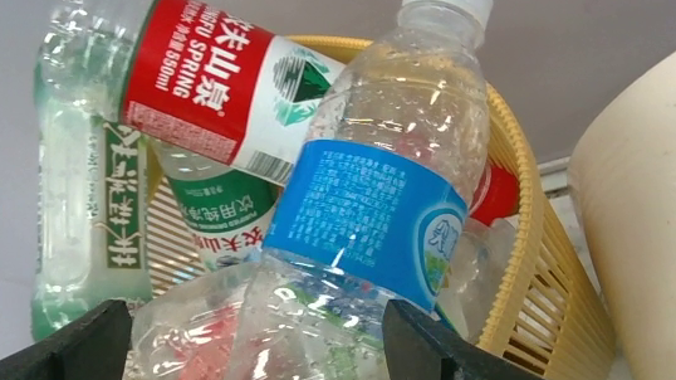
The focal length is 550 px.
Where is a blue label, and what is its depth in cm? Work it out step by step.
Location: (372, 213)
Edge pixels: (288, 183), (451, 248)
Span in the image = sqrt((451 - 288)^2 + (248 - 183)^2) = 175 px
Actual span: about 5.5 cm
Distance = focal length * actual span / span in the image = 550 * 5.5 / 175 = 17.3 cm
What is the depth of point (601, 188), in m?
0.249
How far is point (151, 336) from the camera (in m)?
0.222
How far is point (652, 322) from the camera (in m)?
0.221
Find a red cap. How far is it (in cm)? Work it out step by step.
Location: (498, 212)
Edge pixels: (486, 224), (508, 172)
Span in the image = sqrt((508 - 486)^2 + (224 - 172)^2) = 56 px
Actual span: about 2.4 cm
Distance = focal length * actual span / span in the image = 550 * 2.4 / 56 = 23.6 cm
